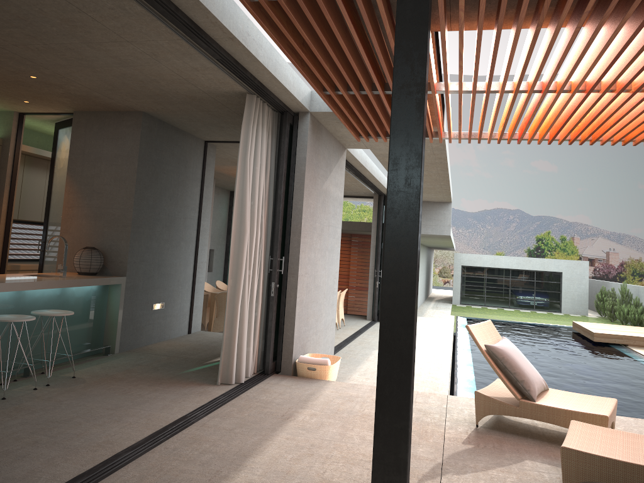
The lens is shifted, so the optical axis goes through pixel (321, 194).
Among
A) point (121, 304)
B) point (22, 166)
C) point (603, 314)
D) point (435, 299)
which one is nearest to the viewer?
point (121, 304)

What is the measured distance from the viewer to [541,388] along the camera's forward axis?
15.6 feet

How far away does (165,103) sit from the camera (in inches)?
255

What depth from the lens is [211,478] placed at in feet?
10.8

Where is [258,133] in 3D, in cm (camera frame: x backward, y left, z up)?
(-594, 68, 65)

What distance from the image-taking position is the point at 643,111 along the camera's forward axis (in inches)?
191

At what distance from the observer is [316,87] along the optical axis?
4797 mm

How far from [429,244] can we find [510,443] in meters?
21.9

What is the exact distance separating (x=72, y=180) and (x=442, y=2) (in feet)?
18.4

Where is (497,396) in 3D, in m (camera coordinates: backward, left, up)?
(-4.73, -1.50, -1.72)

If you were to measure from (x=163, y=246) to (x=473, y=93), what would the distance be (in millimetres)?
4739

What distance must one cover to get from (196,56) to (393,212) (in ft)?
10.8

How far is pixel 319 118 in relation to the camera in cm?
671

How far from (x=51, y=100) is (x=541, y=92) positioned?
5.50 metres

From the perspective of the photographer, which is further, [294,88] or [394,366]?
[294,88]

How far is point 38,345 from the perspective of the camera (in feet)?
18.3

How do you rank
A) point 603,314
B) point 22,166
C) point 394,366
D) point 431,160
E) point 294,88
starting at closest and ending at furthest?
1. point 394,366
2. point 294,88
3. point 22,166
4. point 431,160
5. point 603,314

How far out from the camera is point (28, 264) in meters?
8.03

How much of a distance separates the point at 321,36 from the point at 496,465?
3.13 m

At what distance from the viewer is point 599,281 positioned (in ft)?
100

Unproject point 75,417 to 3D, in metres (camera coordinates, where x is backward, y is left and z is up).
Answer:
(-4.16, 1.85, -1.67)

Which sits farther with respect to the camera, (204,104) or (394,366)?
(204,104)

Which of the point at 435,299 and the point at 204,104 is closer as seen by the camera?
the point at 204,104
